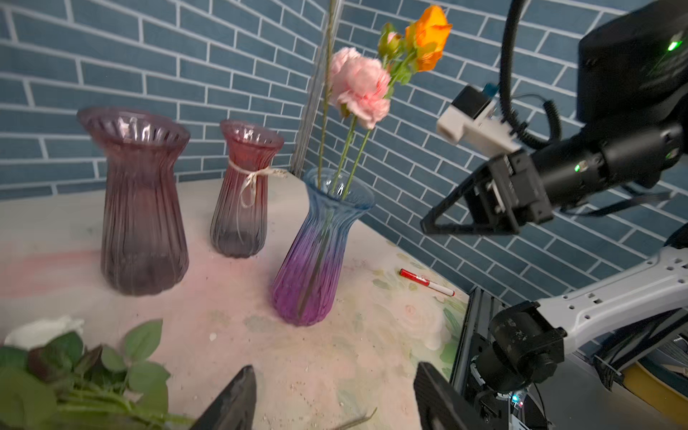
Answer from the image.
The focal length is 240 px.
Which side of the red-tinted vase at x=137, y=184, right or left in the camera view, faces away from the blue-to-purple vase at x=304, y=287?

left

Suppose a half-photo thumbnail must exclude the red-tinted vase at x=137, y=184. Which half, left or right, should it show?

right

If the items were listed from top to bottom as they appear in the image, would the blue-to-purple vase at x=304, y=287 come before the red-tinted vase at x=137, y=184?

no

